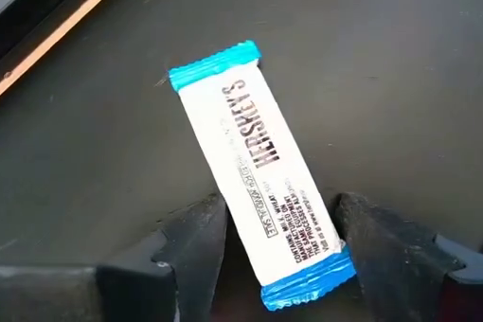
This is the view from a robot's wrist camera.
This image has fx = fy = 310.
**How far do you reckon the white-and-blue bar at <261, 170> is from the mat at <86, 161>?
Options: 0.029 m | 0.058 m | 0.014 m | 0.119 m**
0.058 m

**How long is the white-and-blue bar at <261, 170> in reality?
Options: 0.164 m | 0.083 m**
0.083 m

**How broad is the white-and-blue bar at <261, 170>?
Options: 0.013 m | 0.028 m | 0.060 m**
0.028 m

